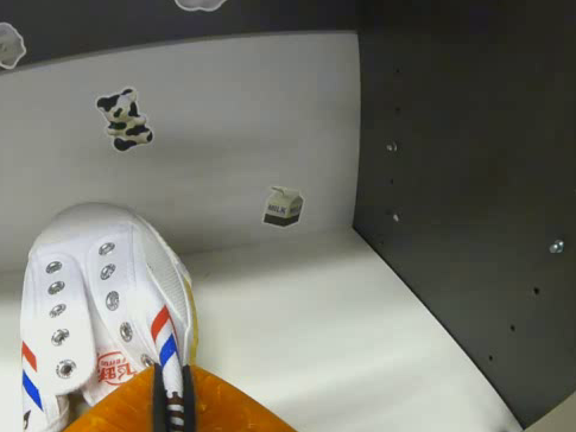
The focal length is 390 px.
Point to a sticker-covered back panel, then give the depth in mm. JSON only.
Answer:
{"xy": [118, 129], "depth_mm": 267}

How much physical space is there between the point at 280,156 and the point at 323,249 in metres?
0.110

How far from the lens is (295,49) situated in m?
0.283

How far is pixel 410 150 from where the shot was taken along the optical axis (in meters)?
0.273

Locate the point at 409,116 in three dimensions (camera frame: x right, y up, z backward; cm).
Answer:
(9.4, 7.8, -26.4)

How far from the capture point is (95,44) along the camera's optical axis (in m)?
0.226

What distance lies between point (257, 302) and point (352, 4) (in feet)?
0.958

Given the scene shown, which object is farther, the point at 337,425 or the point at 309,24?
the point at 309,24

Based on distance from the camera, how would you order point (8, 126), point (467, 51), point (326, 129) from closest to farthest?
point (467, 51) → point (8, 126) → point (326, 129)

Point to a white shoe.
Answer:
(101,306)

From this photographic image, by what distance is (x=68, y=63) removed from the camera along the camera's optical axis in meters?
0.225

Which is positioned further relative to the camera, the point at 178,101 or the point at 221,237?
the point at 221,237

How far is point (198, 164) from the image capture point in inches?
12.10

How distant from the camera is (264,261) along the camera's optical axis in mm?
348

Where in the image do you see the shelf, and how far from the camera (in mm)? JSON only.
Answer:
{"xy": [331, 343], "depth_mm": 258}

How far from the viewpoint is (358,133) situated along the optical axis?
344 mm

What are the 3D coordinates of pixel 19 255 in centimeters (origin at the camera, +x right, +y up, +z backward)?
(-24.8, -4.9, -29.0)

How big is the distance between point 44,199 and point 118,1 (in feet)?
0.654

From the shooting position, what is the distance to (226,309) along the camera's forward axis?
28.8 centimetres

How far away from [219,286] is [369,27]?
27.4 cm
